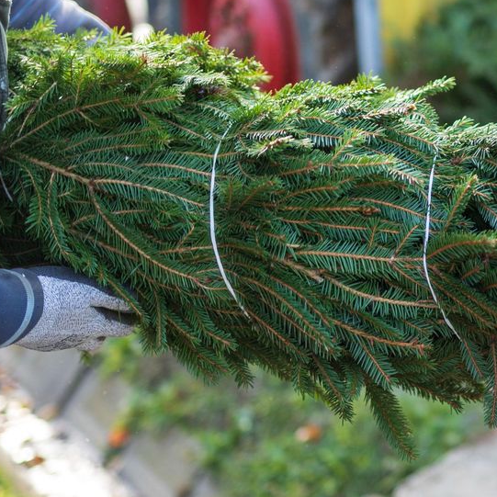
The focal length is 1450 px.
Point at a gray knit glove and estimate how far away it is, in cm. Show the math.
Location: (75, 312)
Endpoints: (41, 310), (136, 319)
Size in the image = sqrt((136 - 41)**2 + (319 - 310)**2) = 95 px
Actual size ~ 14.0 cm
Depth = focal length * actual size / size in the image = 1450 * 14.0 / 95 = 213.7 cm
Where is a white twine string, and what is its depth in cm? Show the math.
Location: (213, 225)
Endpoints: (220, 137), (243, 313)
Size in the image = sqrt((243 - 220)**2 + (313 - 137)**2) = 177 px
Actual size ~ 26.2 cm
Depth = focal length * actual size / size in the image = 1450 * 26.2 / 177 = 214.6 cm
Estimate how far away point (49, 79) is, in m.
2.22
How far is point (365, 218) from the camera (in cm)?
214.0
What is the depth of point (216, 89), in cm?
228.3
